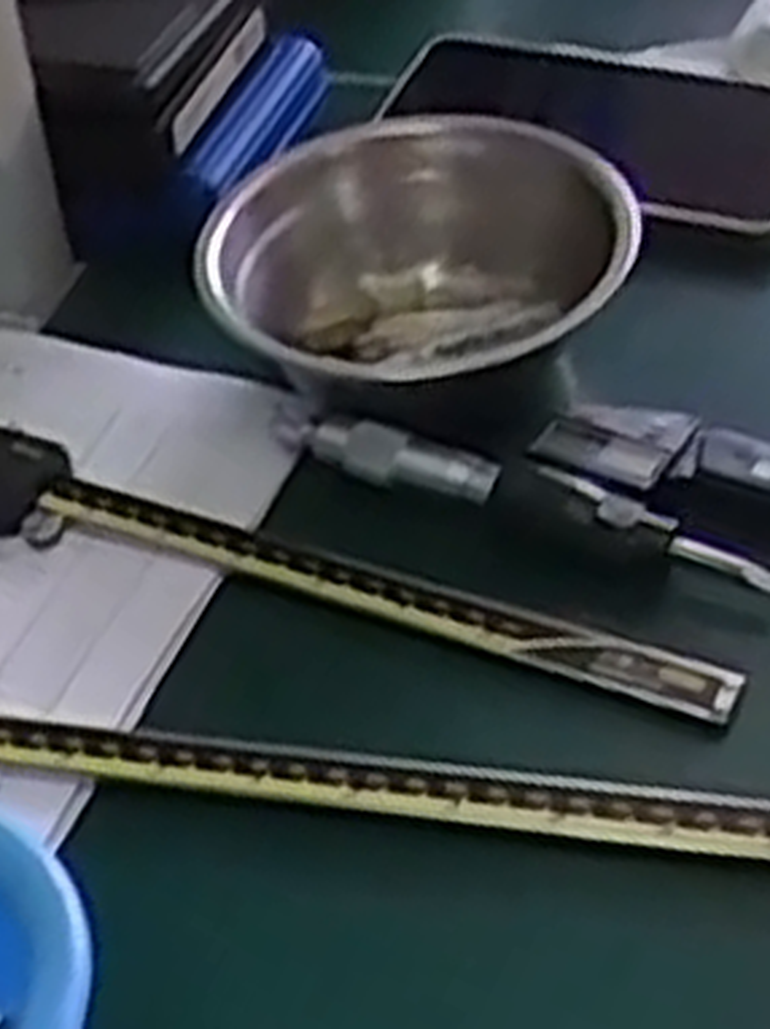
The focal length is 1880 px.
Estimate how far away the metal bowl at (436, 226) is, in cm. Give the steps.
Endpoints: (193, 265), (637, 265)
Real size ≈ 13.6 cm
Size in pixels = 637 − 193 = 444 px
Depth = focal length × real size / size in pixels = 1880 × 13.6 / 444 = 57.6 cm
